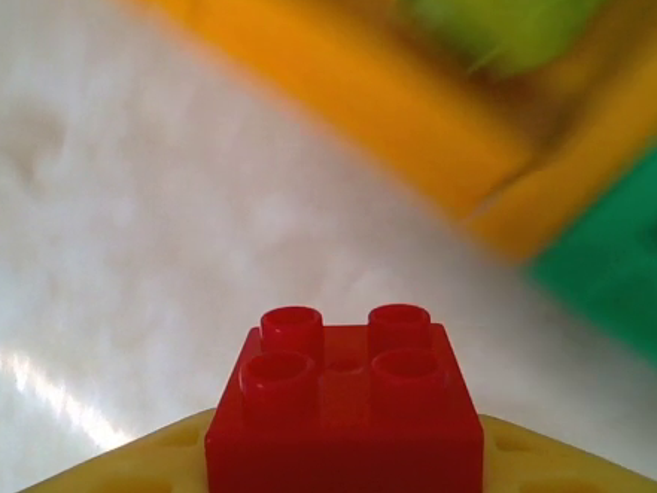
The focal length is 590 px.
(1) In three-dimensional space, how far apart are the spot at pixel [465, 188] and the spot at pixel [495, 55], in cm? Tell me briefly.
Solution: The distance of the spot at pixel [465, 188] from the spot at pixel [495, 55] is about 4.3cm.
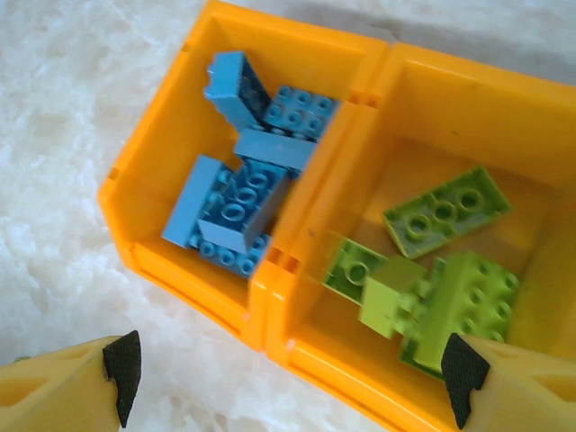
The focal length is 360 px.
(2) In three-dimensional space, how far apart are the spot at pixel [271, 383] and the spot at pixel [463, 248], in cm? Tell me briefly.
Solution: The distance of the spot at pixel [271, 383] from the spot at pixel [463, 248] is about 14.9cm.
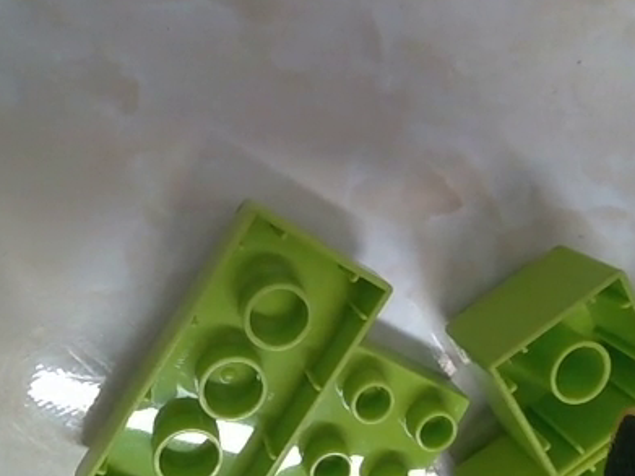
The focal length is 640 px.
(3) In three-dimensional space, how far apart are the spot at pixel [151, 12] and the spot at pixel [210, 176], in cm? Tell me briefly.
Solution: The distance of the spot at pixel [151, 12] from the spot at pixel [210, 176] is about 3.2cm.
